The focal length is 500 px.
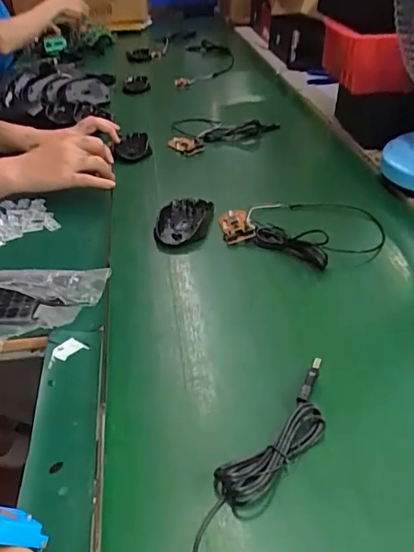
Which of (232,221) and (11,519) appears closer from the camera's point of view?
(11,519)

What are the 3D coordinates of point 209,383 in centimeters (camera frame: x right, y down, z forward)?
(0.2, 9.4, 43.7)

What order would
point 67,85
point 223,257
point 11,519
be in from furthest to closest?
point 67,85
point 223,257
point 11,519

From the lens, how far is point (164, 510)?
0.595 metres

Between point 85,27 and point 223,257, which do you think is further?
point 85,27

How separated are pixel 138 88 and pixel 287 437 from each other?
105.0 cm

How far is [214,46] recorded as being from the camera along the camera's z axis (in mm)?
1526

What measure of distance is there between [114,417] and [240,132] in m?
0.599

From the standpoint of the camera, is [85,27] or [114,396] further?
[85,27]

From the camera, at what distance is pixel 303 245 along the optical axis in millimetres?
587

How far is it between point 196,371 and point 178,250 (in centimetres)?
20.1

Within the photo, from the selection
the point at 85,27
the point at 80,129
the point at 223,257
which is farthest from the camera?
the point at 85,27

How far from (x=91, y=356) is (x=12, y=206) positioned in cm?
33.6

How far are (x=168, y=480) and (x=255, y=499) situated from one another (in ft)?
0.943

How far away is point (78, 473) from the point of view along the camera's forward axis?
35.4 cm

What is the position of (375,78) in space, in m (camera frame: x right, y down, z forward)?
(0.273, -0.320, 0.828)

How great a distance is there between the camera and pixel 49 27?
1507 millimetres

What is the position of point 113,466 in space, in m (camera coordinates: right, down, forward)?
(-0.112, 0.228, 0.588)

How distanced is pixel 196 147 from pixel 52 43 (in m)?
0.920

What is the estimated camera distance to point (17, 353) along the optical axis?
0.479 meters

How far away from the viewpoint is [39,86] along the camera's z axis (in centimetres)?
107.4

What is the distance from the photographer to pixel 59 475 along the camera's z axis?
353 millimetres

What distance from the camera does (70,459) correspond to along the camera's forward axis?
364 mm
